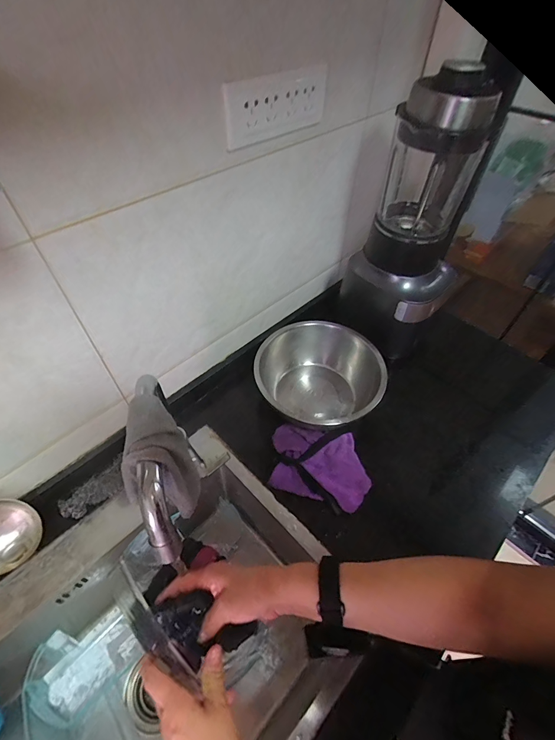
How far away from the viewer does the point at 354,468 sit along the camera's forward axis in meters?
0.603

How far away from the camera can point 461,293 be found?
1118mm

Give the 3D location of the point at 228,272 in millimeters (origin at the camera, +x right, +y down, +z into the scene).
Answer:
(-86, -172, 615)

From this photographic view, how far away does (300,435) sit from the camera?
660 mm

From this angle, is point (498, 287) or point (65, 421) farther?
point (498, 287)

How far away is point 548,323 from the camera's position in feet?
3.635

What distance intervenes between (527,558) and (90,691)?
4.658 feet

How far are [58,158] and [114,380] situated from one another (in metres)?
0.315

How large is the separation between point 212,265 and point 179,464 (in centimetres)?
33.9

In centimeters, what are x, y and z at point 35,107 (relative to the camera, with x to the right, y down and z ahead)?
(-21.9, -23.7, 31.4)

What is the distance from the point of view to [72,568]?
1.784 feet

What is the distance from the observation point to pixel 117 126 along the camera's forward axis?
372 mm

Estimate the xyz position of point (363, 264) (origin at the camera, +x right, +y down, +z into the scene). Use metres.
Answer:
(0.178, -0.219, 0.717)

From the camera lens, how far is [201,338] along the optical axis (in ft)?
2.178

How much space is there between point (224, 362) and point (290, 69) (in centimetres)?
49.2

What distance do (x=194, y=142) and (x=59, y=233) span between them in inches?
7.94

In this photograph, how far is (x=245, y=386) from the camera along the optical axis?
0.786 metres

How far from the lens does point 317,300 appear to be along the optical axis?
2.822 feet

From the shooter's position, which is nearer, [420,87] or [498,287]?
[420,87]

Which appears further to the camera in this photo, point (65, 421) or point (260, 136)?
point (65, 421)

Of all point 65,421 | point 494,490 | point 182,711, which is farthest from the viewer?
point 494,490

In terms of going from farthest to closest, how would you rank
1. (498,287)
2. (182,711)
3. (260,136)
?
(498,287), (260,136), (182,711)

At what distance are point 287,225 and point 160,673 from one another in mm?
678
